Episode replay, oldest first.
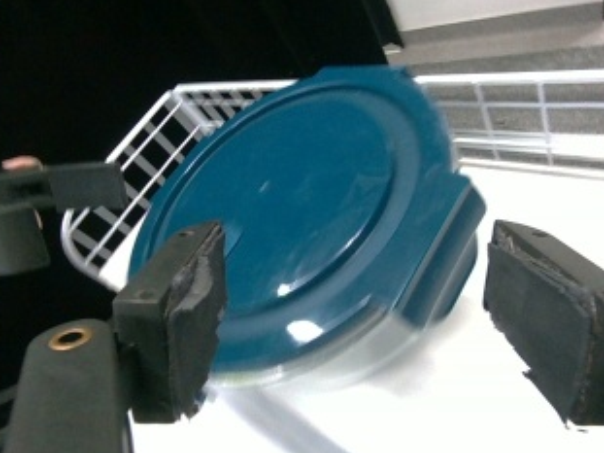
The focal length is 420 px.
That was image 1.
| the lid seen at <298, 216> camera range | 16.4 cm. |
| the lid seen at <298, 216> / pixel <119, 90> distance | 118.7 cm. |
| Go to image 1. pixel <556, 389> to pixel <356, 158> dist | 11.1 cm. |
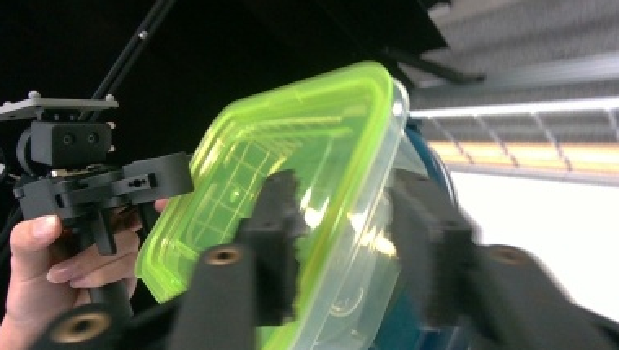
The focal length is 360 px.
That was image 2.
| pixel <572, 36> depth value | 116.5 cm. |
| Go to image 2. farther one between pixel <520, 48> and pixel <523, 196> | Pixel <520, 48>. |
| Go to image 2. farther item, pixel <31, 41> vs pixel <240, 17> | Pixel <240, 17>. |
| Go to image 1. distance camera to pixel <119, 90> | 117.5 cm. |
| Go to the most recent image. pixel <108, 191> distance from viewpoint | 21.1 cm. |
